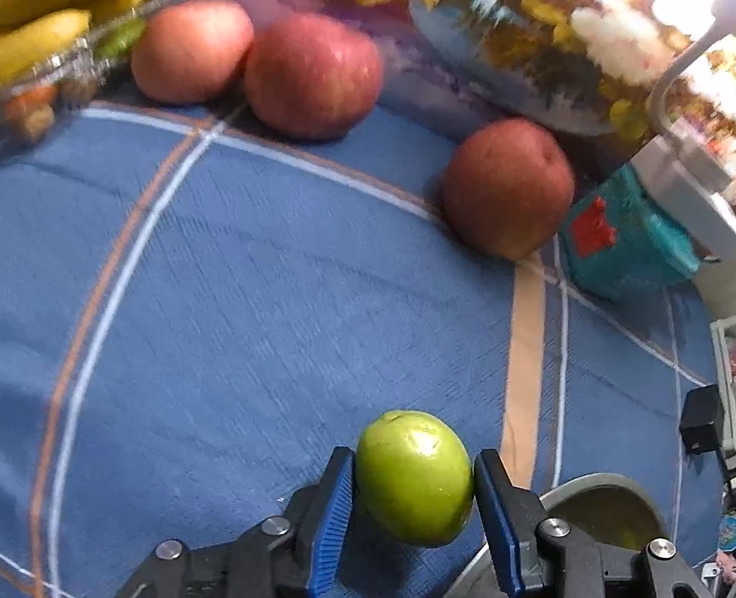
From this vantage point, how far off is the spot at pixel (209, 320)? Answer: 13.9cm
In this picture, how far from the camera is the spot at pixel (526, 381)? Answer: 18.5cm
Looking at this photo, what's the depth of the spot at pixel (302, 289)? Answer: 15.9cm
